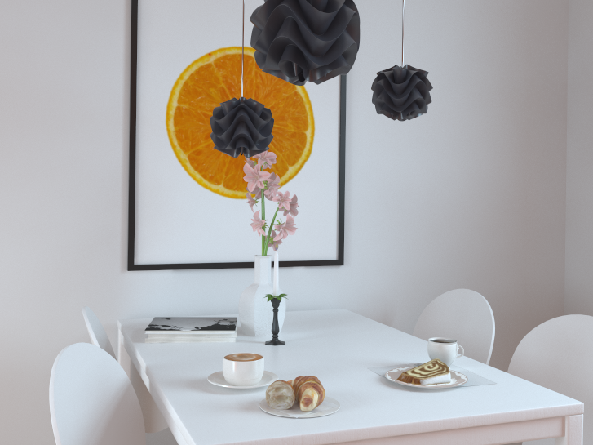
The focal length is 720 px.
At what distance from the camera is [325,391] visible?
161 cm

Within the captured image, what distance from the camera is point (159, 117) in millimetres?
2491

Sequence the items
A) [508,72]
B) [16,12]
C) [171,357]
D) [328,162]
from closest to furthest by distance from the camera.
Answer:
[171,357]
[16,12]
[328,162]
[508,72]

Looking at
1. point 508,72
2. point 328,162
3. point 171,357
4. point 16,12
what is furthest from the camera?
point 508,72

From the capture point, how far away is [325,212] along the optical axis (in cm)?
272

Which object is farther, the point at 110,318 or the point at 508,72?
the point at 508,72

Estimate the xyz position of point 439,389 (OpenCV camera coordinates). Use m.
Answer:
(0.32, 0.37, 1.64)

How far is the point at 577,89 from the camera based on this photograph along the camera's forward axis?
302cm

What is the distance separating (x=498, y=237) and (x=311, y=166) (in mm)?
882

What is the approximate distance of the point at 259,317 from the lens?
219cm

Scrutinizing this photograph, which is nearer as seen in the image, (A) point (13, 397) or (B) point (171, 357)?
(B) point (171, 357)

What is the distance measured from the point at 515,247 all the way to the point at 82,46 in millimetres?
1881

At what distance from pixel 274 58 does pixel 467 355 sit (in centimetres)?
124

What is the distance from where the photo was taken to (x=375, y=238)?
280 centimetres

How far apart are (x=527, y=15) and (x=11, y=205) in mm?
2161

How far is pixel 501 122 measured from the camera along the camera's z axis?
2976mm

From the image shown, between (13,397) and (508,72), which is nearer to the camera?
(13,397)

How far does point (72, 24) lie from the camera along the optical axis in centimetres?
239

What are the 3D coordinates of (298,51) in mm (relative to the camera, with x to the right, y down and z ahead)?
(6, -445, 1871)

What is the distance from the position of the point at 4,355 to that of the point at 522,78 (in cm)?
225

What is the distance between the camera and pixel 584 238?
9.85 ft

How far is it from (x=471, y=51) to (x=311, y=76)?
1.23m

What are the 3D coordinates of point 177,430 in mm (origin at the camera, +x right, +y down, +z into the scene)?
(-240, 419, 1481)
